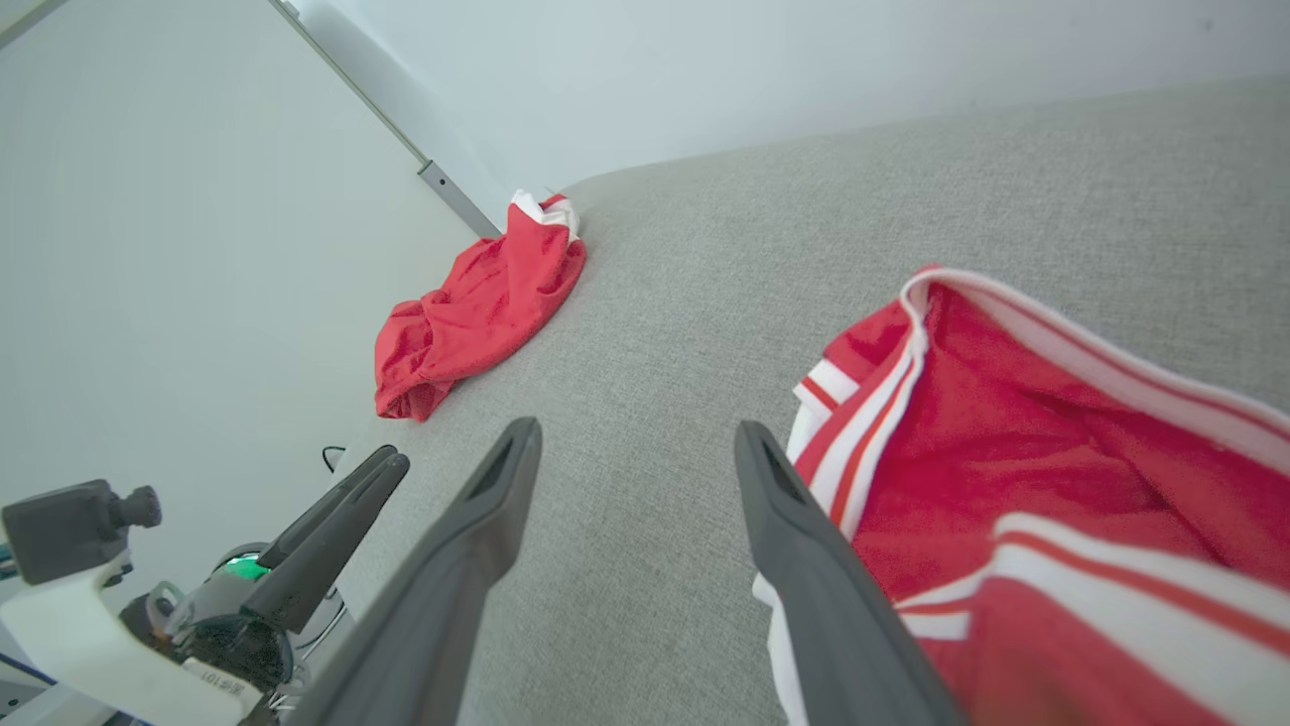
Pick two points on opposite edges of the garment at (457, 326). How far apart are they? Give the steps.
Physical span ≈ 22.0 cm
Edges: (376, 403), (576, 215)
Apparent span = √((576 - 376)² + (403 - 215)²) = 274 px
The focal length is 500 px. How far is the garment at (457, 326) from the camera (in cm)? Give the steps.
Distance from the camera = focal length × physical span / apparent span = 500 × 22.0 / 274 = 40.1 cm
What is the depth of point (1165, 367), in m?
0.161
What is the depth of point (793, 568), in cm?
7.4
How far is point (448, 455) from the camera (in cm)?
36.2
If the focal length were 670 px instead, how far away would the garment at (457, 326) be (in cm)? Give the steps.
Distance from the camera = focal length × physical span / apparent span = 670 × 22.0 / 274 = 53.8 cm
